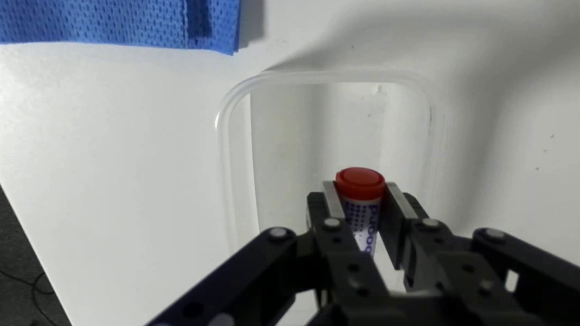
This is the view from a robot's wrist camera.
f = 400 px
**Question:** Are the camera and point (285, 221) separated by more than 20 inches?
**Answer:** No

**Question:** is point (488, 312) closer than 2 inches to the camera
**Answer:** No

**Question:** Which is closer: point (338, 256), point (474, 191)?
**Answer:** Point (338, 256)

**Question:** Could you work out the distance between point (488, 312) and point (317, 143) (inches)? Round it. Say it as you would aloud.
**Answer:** Seven inches

